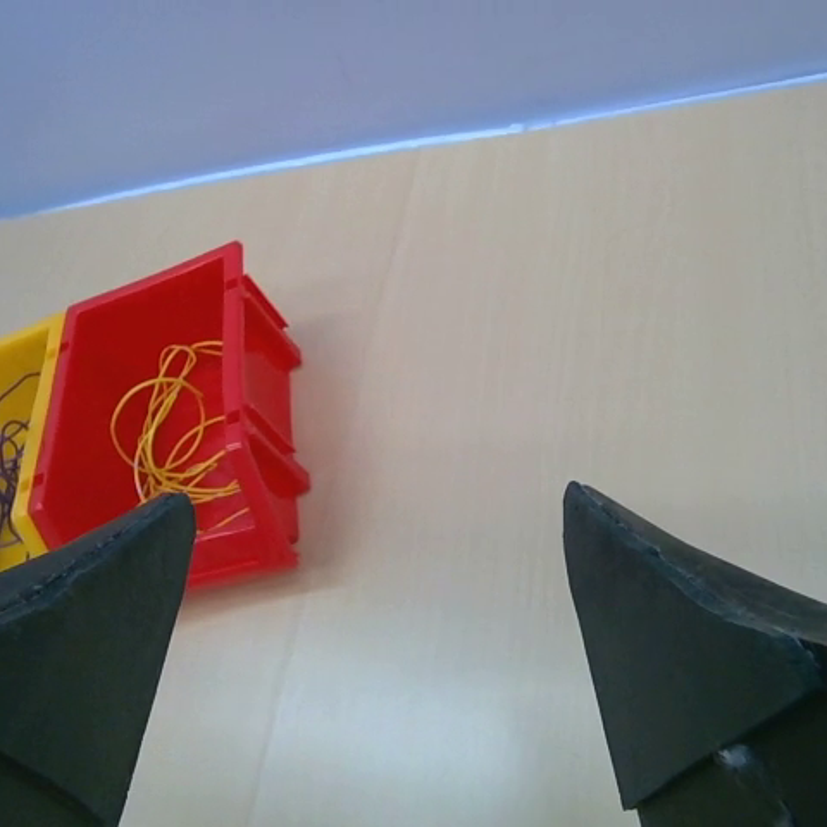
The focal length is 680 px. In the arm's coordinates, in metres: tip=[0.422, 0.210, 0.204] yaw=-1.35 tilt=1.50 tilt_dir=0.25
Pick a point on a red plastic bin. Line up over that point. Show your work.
Red plastic bin: pixel (202, 300)
Going straight down, the gripper lands at: (541, 696)
Offset right in the picture ≈ -0.159 m
Offset up in the picture ≈ 0.222 m
Picture right, in the arm's axes = (cos(yaw), sin(yaw)) = (cos(-1.35), sin(-1.35)) = (0.219, -0.976)
Picture up, in the arm's axes = (-sin(yaw), cos(yaw)) = (0.976, 0.219)
Move = offset right * picture right + offset up * picture up = -0.159 * (0.219, -0.976) + 0.222 * (0.976, 0.219) = (0.182, 0.204) m
Goal = tip + move = (0.422, 0.210) + (0.182, 0.204) = (0.604, 0.414) m
Length of the move = sqrt(0.182^2 + 0.204^2) = 0.273 m
Already lined up (within 0.02 m)? 0.273 >= 0.02, so no
